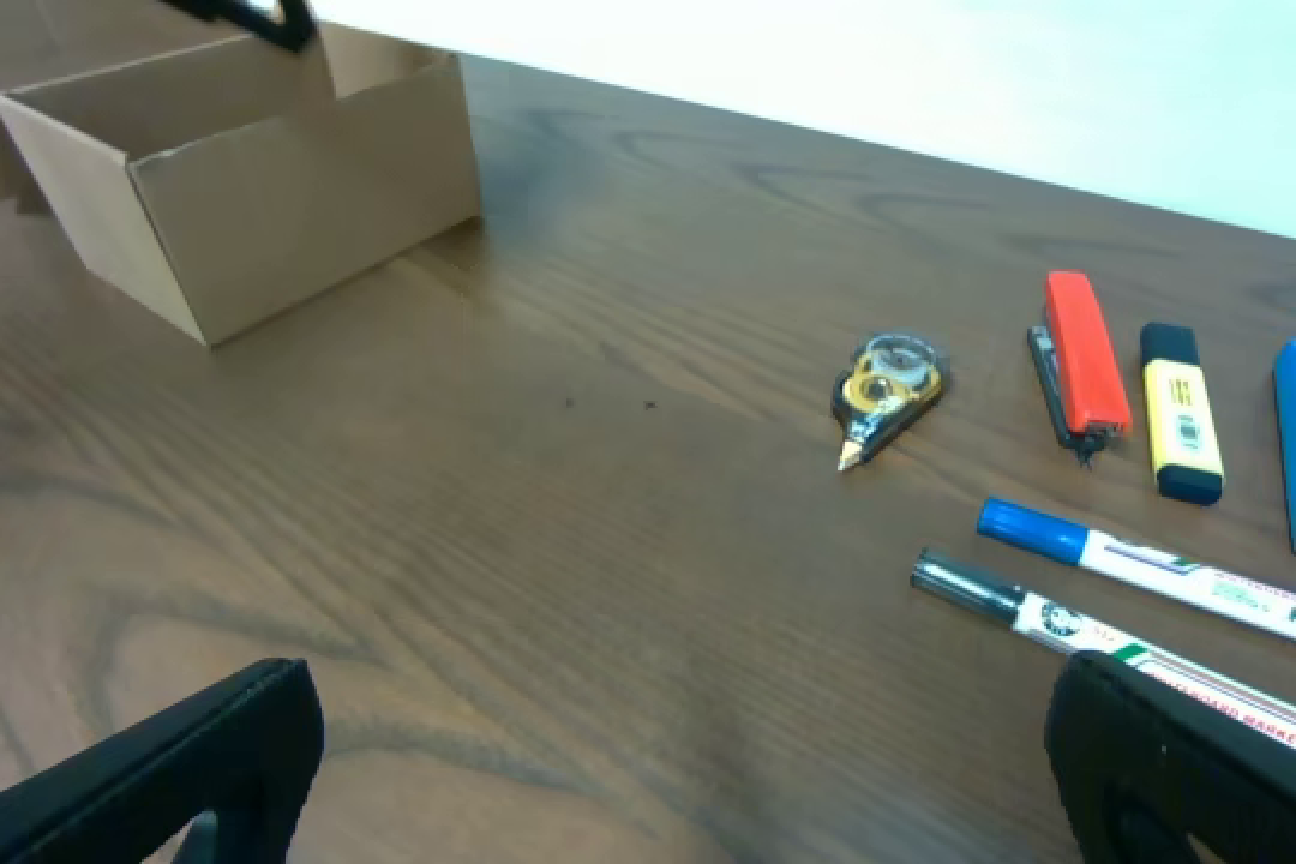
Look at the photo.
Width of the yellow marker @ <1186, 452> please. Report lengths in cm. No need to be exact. 3cm
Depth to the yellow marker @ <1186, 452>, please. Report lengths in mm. 326mm
